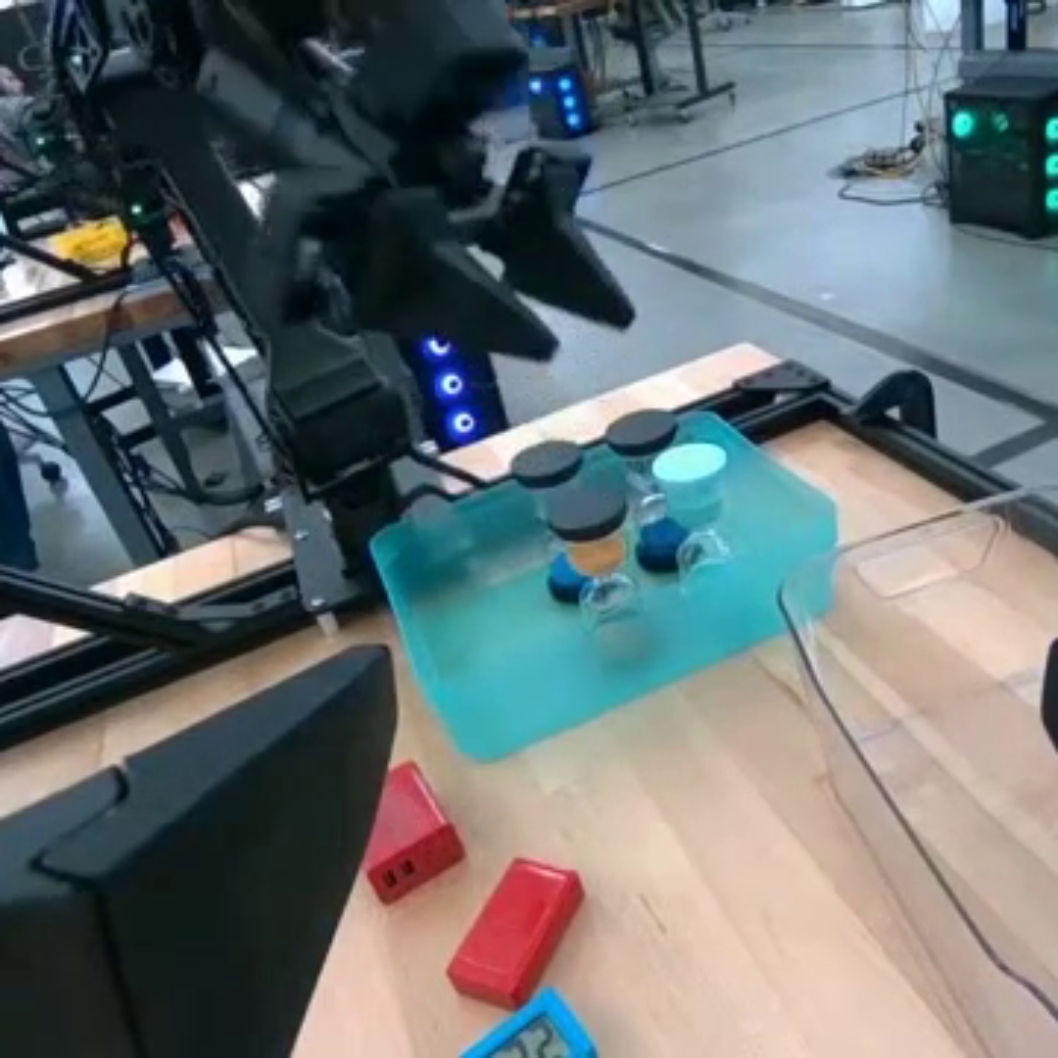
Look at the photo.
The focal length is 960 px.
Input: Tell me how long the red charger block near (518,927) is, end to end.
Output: Roughly 6.1 centimeters.
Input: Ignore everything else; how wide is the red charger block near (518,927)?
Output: Roughly 3.7 centimeters.
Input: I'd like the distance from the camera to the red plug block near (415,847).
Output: Roughly 45.5 centimeters.
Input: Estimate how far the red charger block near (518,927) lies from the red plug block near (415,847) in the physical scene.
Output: Roughly 7.1 centimeters.
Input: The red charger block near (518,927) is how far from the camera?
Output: Roughly 41.4 centimeters.
